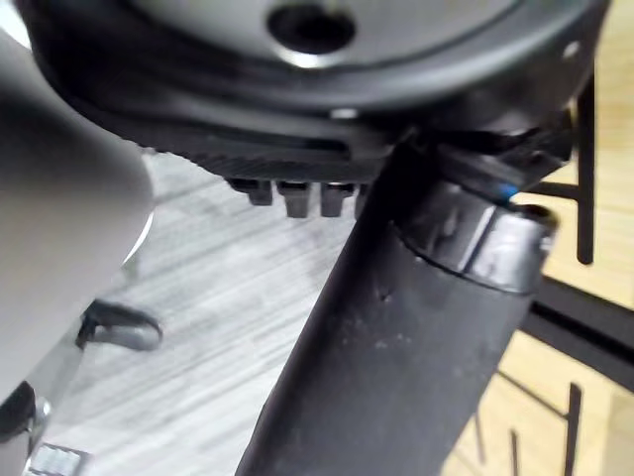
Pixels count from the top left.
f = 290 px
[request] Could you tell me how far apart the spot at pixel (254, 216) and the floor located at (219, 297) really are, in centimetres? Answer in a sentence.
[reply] That's roughly 19 centimeters.
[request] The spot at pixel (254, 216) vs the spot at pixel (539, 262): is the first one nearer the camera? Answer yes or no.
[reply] No.
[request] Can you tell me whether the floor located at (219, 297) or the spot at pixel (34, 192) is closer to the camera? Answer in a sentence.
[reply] I'd say the spot at pixel (34, 192).
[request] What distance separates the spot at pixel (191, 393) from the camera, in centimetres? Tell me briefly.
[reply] Approximately 70 centimeters.
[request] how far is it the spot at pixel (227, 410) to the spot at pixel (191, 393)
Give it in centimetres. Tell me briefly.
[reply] 10 centimeters or so.
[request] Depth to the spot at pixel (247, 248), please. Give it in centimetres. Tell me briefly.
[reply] Depth: 63 centimeters.
